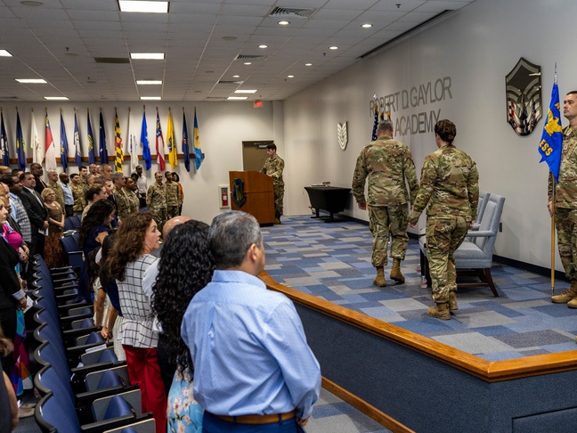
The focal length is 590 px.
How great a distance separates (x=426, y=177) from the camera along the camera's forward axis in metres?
4.98

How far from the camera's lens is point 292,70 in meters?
12.9

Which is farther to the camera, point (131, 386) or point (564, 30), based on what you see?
point (564, 30)

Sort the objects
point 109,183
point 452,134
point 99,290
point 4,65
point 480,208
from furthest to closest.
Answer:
point 4,65 > point 109,183 > point 480,208 > point 452,134 > point 99,290

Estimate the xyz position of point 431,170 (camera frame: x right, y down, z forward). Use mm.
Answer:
(1219, -391, 4931)

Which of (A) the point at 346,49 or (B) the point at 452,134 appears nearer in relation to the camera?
(B) the point at 452,134

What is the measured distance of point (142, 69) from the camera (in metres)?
12.3

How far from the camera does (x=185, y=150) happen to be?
18046 mm

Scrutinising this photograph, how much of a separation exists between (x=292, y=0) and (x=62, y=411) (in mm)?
6124

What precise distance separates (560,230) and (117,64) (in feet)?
30.1

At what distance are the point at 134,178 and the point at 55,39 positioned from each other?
4.42 m

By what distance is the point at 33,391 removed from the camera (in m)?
4.52

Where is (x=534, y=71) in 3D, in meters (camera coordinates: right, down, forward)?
(2.72, -1.60, 6.30)

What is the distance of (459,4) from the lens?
300 inches

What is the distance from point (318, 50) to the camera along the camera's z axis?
34.8 ft

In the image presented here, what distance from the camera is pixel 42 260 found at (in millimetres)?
6047

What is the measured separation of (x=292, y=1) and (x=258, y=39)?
225 cm

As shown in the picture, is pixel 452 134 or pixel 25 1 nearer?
pixel 452 134

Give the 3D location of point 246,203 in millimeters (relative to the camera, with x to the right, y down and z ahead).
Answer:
(-901, -279, 12935)

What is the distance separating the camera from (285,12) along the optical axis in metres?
7.89

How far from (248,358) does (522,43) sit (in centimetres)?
599

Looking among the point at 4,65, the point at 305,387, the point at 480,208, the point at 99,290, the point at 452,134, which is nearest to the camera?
the point at 305,387

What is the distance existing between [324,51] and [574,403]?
886 cm
